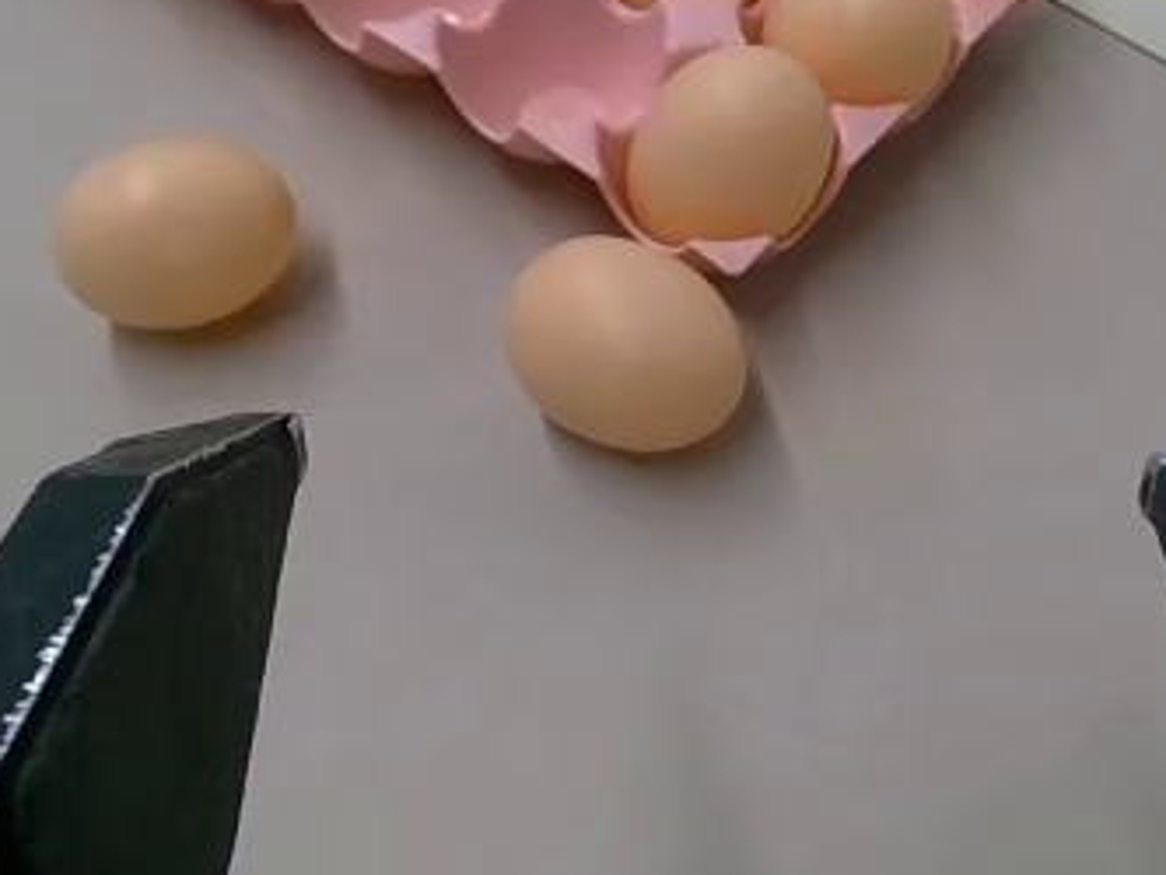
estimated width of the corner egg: 0.045 metres
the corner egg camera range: 0.251 metres
